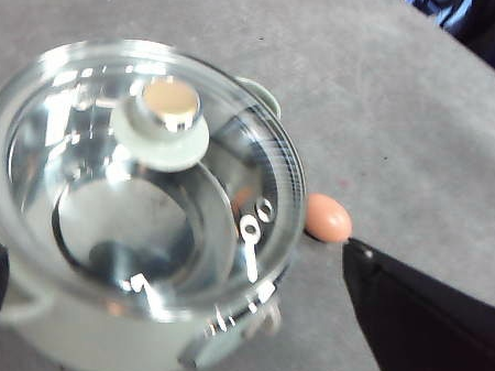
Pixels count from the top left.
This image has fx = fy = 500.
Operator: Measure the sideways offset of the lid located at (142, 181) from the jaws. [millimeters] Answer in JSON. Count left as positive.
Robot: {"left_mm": 34}
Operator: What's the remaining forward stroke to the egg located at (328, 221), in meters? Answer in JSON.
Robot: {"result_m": 0.341}
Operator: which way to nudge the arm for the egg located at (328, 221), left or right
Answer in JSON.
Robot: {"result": "right"}
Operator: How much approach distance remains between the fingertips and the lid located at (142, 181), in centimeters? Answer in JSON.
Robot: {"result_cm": 33.9}
